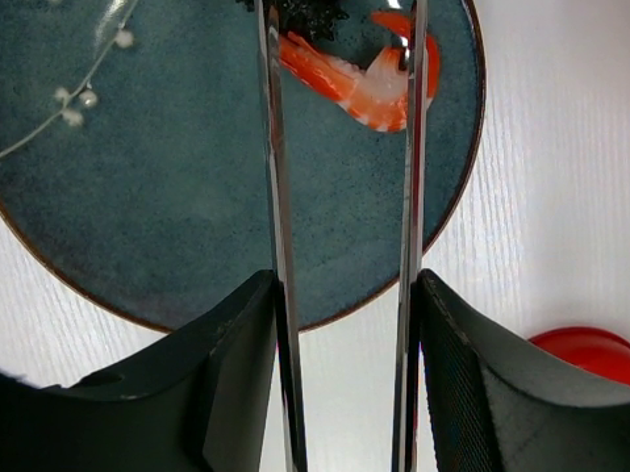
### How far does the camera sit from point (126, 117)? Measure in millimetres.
roughly 224 mm

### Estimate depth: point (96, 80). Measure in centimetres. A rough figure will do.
roughly 22 cm

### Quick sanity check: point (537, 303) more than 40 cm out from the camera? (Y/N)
N

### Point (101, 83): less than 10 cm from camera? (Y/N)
N

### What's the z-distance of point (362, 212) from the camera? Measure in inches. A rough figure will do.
roughly 9 in

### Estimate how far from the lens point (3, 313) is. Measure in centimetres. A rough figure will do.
roughly 26 cm

